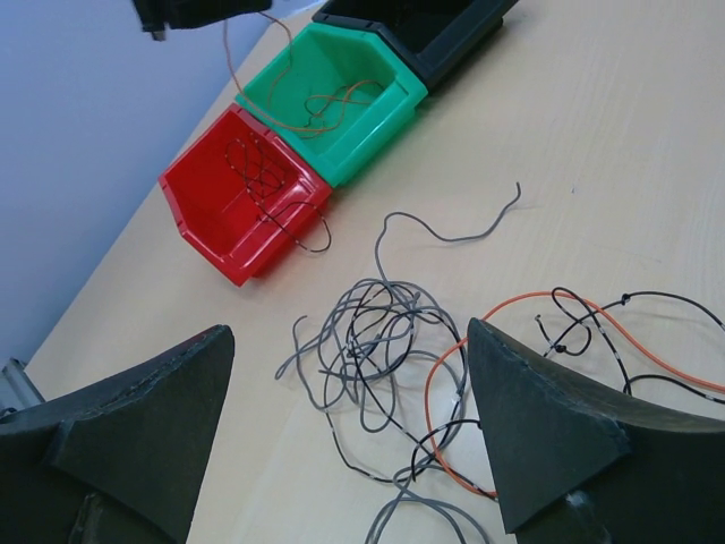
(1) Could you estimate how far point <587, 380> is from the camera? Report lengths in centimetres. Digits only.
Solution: 9.3
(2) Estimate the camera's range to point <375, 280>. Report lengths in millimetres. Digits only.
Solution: 340
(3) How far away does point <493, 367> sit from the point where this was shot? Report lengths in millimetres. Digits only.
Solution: 120
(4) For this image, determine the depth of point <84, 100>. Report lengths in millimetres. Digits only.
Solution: 663
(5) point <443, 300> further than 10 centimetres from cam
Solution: Yes.
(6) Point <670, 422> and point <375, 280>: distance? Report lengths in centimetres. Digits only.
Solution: 27.8
